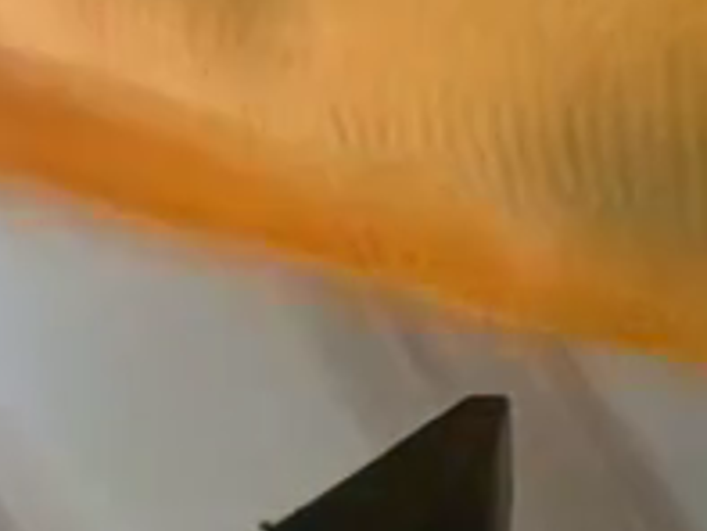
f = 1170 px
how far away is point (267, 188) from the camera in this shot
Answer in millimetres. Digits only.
132
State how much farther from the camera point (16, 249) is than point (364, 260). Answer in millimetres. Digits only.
28
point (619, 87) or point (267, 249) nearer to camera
point (619, 87)
